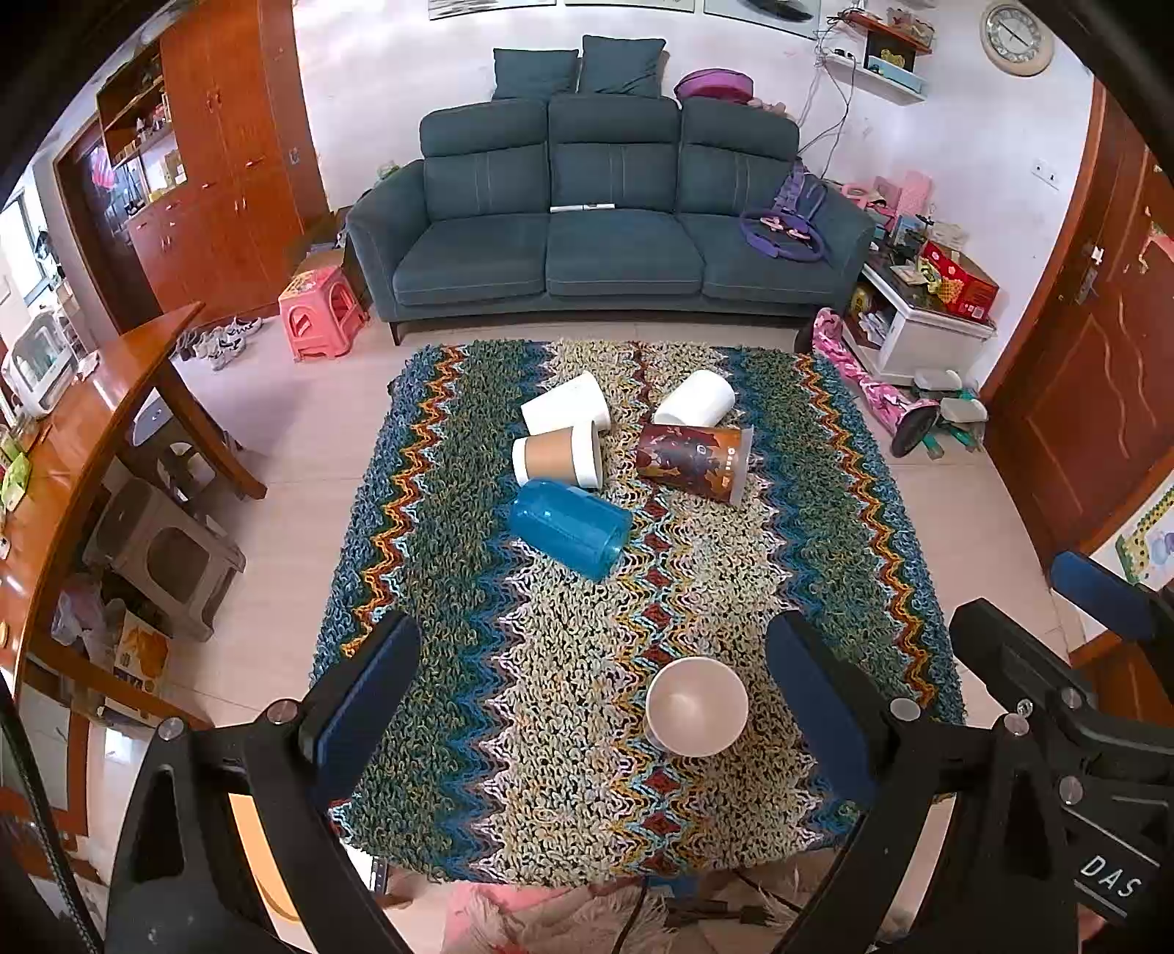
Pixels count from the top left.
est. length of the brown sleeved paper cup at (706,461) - 11 cm
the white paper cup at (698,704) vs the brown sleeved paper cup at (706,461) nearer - the white paper cup
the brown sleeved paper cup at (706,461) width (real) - 6 cm
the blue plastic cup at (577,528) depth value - 39 cm
